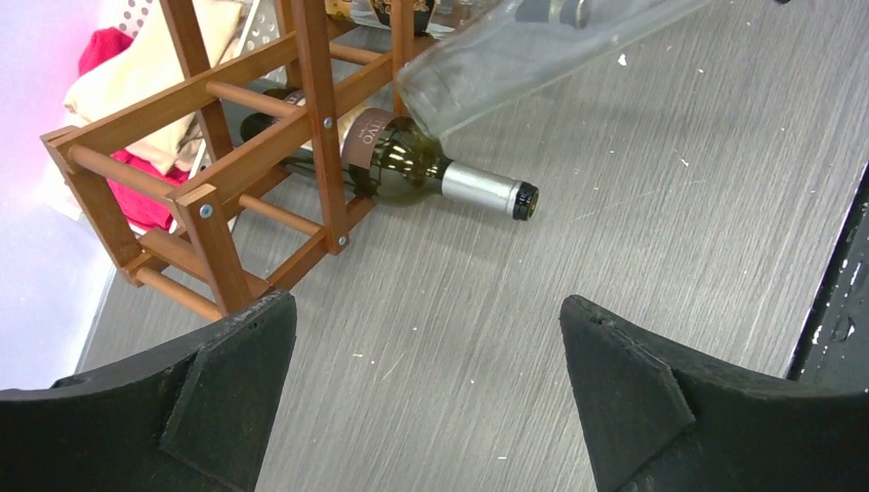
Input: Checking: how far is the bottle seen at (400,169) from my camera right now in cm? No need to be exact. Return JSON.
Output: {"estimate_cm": 34}
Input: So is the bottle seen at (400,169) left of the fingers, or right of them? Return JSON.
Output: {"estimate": "left"}
